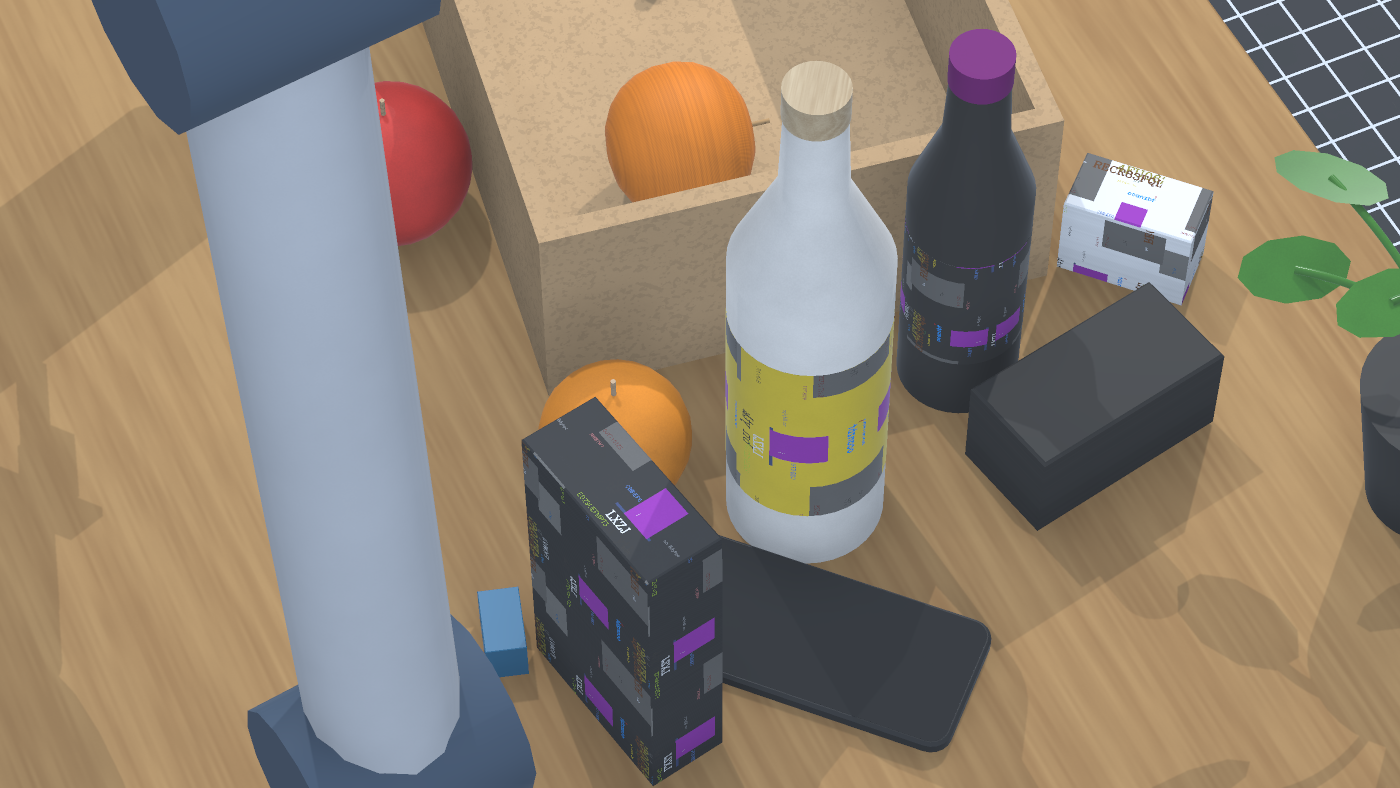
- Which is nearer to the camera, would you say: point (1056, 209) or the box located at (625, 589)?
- The box located at (625, 589)
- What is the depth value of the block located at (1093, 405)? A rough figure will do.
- Approximately 6 ft
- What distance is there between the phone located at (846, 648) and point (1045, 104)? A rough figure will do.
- Approximately 1 ft
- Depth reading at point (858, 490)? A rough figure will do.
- Approximately 6 ft
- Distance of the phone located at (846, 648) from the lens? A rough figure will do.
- Approximately 6 ft
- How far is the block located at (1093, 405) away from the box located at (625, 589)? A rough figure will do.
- Approximately 1 ft
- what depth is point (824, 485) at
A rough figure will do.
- Approximately 6 ft
